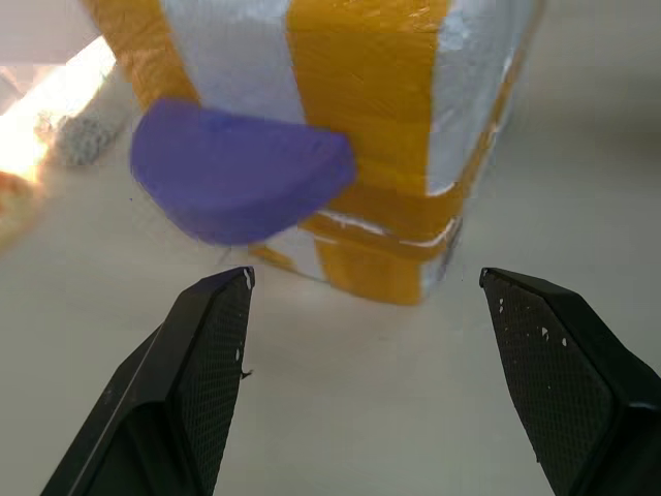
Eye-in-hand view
**what depth is point [578, 376] at**
Approximately 2.6 inches.

**Give the depth of point [510, 329] relative to the camera.**
The camera is 3.5 inches from point [510, 329].

**For this image, determine the depth of point [534, 393].**
3.1 inches.

**What depth would a depth sensor at the camera report for point [269, 250]?**
Approximately 11.1 inches.

**Based on this photo, what's the distance between point [435, 21] and point [510, 329]?**
I'd say 3.1 inches.

